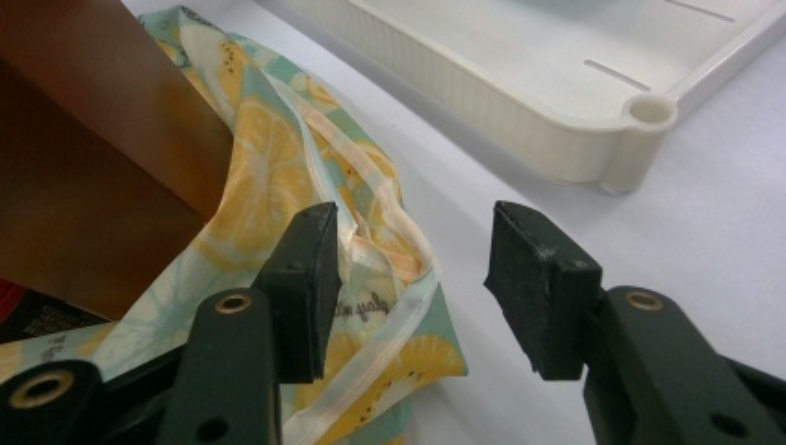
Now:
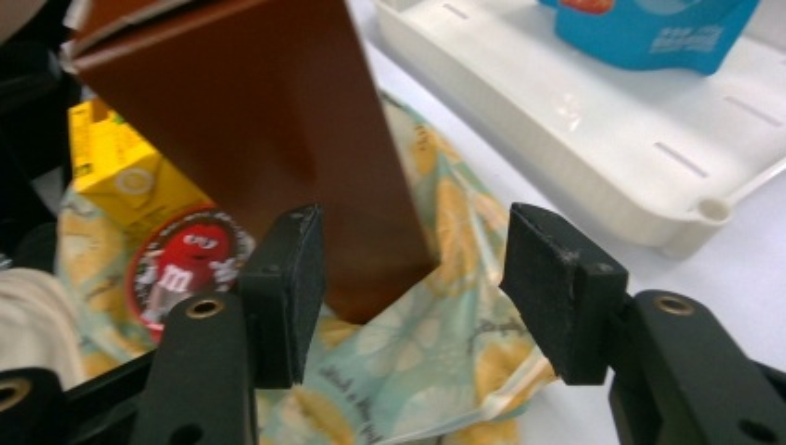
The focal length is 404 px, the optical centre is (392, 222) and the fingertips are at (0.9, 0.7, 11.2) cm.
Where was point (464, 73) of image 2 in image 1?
[349, 9]
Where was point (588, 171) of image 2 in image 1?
[503, 101]
